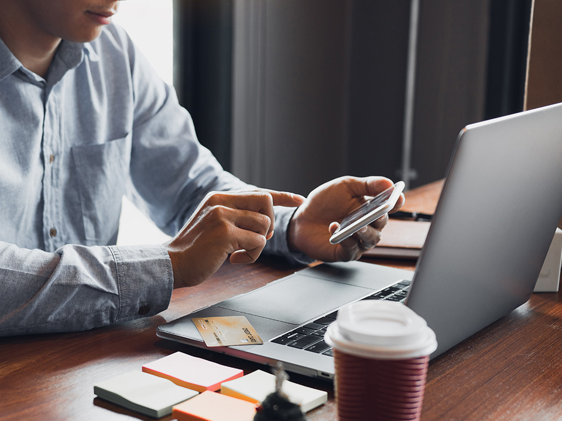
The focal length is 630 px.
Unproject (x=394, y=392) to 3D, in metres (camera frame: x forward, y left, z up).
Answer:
(0.43, -0.08, -0.12)

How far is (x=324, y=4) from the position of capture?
283 centimetres

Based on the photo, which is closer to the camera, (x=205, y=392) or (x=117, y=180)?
(x=205, y=392)

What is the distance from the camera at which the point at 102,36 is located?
53.5 inches

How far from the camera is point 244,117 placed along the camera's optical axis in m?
2.46

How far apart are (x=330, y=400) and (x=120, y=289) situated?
1.09 ft

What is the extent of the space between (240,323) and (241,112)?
1.77 metres

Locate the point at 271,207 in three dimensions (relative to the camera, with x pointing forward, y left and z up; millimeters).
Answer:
(895, 13, 5)

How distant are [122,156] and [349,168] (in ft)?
6.48

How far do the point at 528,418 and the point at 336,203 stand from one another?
603 millimetres

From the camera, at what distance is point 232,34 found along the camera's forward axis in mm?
2316

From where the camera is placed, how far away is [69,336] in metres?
0.76

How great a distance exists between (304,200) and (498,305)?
0.36 metres

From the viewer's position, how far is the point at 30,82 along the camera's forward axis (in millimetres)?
1151

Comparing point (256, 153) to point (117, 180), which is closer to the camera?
point (117, 180)

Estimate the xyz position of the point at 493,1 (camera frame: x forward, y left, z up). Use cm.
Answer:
(315, -104, 103)

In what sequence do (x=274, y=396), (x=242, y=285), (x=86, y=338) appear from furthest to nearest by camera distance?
(x=242, y=285)
(x=86, y=338)
(x=274, y=396)

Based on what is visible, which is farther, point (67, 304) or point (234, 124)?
point (234, 124)

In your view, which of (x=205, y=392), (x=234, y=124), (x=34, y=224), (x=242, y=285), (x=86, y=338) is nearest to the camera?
(x=205, y=392)

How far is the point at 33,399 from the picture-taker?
59 cm

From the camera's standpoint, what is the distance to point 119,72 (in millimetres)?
1356

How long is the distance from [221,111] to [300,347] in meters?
1.76

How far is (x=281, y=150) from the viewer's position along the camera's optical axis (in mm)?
2694
